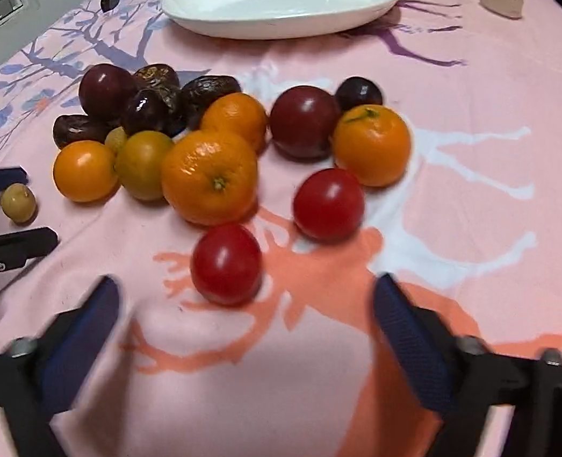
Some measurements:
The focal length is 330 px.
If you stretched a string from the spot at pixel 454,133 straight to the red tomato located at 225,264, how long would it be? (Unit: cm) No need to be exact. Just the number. 16
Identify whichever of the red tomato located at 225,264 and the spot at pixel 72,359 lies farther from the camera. red tomato located at 225,264
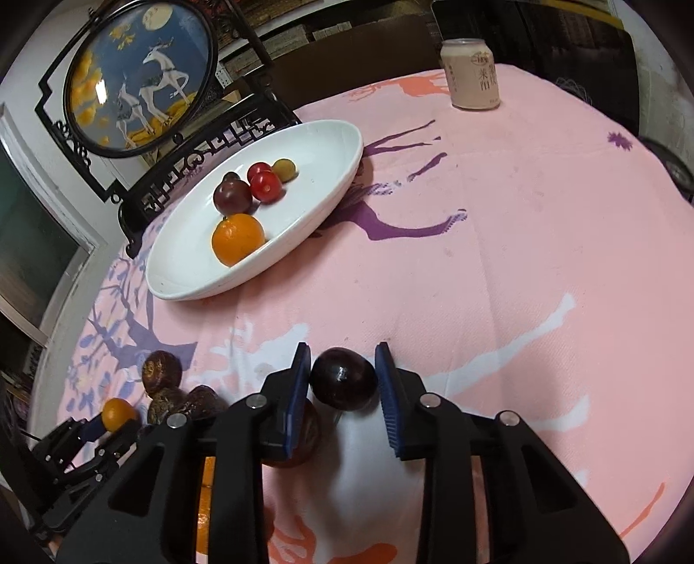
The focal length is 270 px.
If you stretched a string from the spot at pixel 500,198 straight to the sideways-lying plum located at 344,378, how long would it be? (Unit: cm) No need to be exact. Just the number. 15
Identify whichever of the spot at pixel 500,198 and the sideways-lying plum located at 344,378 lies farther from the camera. spot at pixel 500,198
